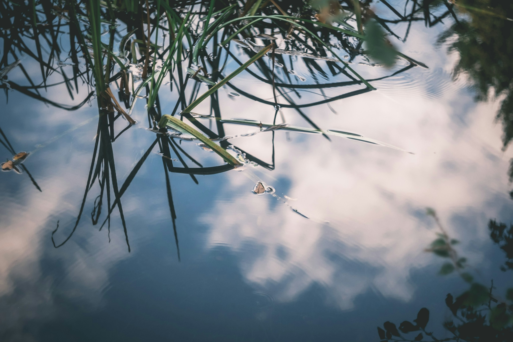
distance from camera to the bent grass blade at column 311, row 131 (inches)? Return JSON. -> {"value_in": 27.4}
